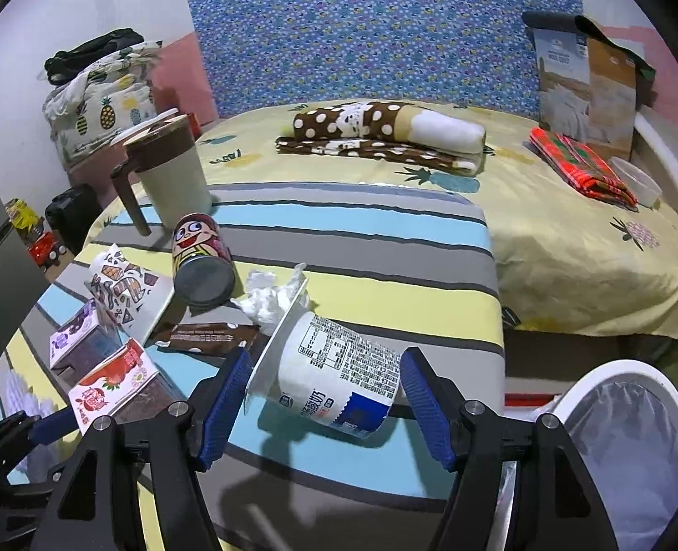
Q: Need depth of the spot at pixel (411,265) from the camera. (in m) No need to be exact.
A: Close to 0.23 meters.
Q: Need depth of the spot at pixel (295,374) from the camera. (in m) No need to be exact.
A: Close to 0.11 meters.
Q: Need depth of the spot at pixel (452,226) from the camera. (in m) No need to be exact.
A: Close to 0.26 meters.
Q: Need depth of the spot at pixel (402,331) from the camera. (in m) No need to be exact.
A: Close to 0.18 meters.
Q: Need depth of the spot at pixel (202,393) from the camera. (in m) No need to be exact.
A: Close to 0.08 meters.
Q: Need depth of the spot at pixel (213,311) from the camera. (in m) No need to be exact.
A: Close to 0.21 meters.
